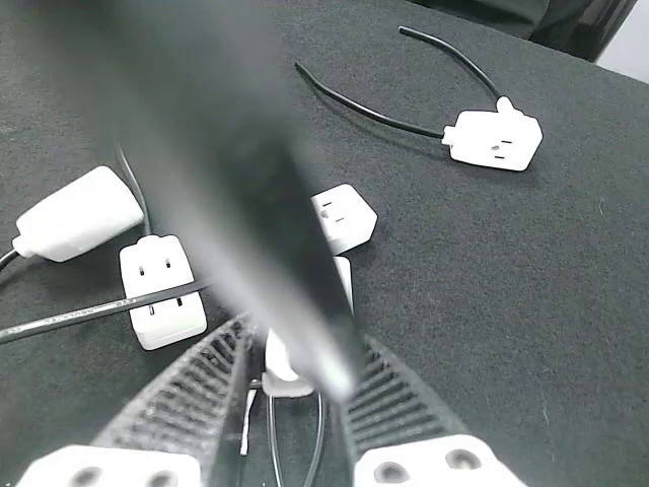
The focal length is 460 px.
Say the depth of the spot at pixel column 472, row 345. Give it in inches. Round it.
The camera is 8 in from the spot at pixel column 472, row 345.
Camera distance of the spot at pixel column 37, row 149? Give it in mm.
About 259 mm from the camera.
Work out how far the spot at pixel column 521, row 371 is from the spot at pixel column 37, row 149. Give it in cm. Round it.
I'd say 28 cm.
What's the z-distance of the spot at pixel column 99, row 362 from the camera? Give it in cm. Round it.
Roughly 20 cm from the viewpoint.
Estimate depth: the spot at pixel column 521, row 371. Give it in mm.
The camera is 208 mm from the spot at pixel column 521, row 371.
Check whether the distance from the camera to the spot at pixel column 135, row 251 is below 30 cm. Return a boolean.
true
